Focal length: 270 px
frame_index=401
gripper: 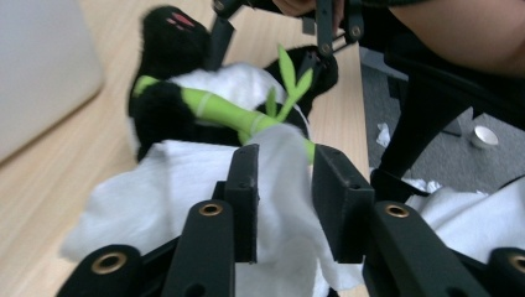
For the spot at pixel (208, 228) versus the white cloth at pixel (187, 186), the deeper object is the white cloth at pixel (187, 186).
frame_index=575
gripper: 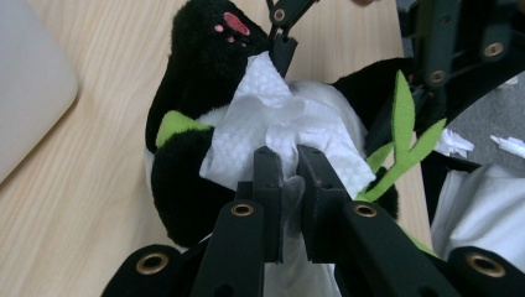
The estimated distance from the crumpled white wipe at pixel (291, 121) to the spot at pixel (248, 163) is 2 centimetres.
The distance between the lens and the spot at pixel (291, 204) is 9 centimetres.
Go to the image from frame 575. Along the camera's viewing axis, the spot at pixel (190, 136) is 11 centimetres out.
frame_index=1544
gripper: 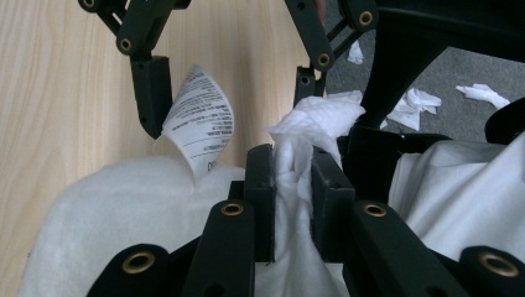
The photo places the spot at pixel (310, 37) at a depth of 12 centimetres.
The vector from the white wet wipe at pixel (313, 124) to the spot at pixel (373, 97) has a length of 38 centimetres.
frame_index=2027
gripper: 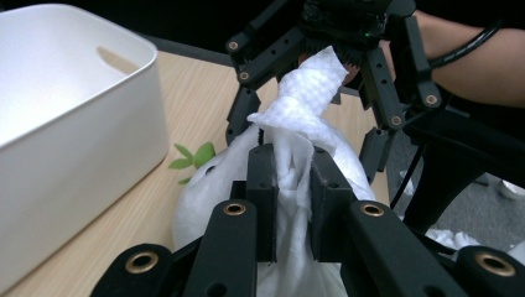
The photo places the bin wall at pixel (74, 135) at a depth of 21 centimetres.
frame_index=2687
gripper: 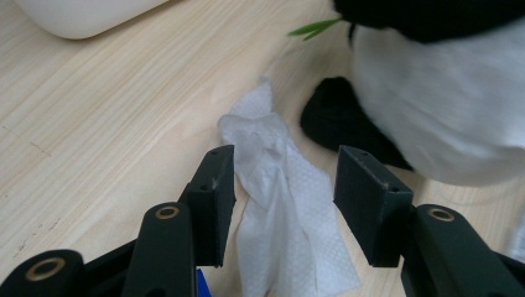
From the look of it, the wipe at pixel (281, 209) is 17 centimetres from the camera.
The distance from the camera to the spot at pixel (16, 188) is 18 centimetres.
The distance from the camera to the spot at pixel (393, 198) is 7 centimetres.
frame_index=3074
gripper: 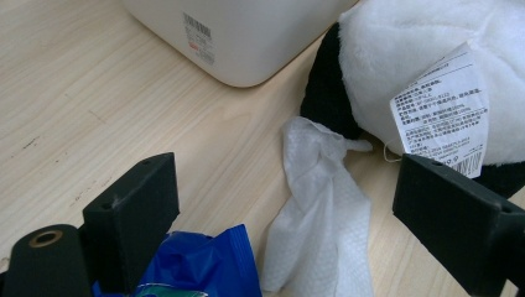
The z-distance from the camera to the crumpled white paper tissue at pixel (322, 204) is 19 centimetres.
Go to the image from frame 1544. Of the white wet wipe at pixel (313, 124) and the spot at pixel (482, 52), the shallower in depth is the white wet wipe at pixel (313, 124).
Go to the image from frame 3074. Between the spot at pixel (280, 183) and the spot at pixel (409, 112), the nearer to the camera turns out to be the spot at pixel (409, 112).
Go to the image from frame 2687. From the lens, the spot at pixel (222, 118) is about 20 centimetres away.
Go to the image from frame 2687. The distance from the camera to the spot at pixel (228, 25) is 24 centimetres.
